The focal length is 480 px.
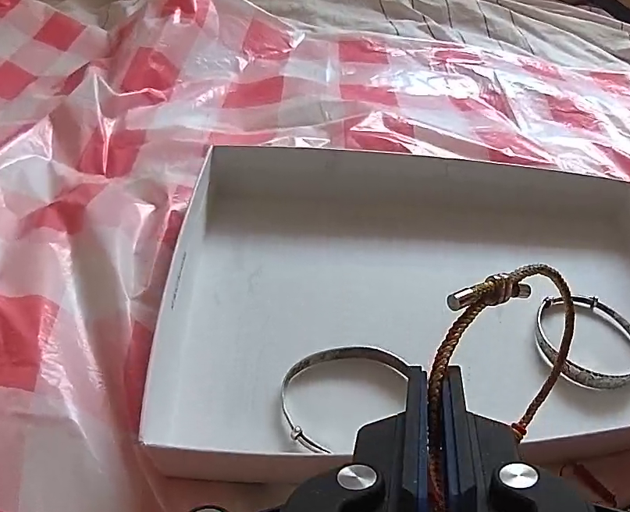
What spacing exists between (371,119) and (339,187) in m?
0.12

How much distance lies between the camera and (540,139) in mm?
406

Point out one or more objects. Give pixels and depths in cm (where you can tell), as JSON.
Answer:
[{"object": "brown braided cord bracelet", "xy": [466, 330]}, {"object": "white tray", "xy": [311, 252], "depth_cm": 27.2}]

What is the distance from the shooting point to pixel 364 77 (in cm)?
49.0

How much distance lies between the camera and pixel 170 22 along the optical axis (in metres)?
0.45

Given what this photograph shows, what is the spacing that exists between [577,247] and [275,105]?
286mm

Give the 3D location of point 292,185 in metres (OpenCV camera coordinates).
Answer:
(-0.015, -0.044, 0.299)

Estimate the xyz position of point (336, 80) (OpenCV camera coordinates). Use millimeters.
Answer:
(17, -184, 483)

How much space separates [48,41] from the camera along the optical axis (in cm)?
49.6

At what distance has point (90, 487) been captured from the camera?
0.554 feet

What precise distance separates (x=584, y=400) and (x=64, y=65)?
59.4 cm

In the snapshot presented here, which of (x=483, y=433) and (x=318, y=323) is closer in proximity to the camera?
(x=483, y=433)

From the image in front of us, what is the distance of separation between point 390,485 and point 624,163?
407 millimetres

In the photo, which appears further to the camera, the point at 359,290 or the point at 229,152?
the point at 229,152

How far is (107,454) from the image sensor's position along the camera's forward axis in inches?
7.15

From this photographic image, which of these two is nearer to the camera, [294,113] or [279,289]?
[279,289]

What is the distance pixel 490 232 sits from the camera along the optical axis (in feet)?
0.95

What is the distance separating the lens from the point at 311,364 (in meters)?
0.22
